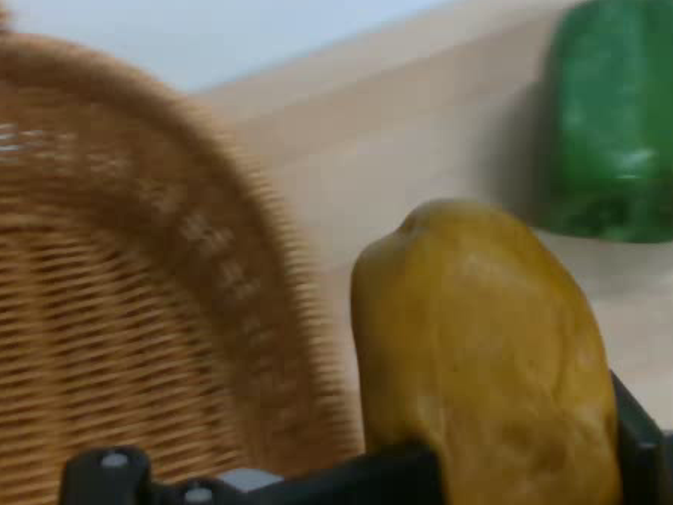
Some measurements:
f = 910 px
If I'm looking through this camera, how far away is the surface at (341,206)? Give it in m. Approximately 0.365 m.
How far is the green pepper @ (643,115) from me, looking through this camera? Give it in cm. Roughly 29.8 cm.
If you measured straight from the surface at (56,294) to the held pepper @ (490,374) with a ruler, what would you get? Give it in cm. Estimated: 24.5 cm.
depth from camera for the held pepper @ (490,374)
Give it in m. 0.150 m.
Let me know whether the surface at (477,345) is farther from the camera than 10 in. No
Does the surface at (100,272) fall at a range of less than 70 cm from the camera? Yes
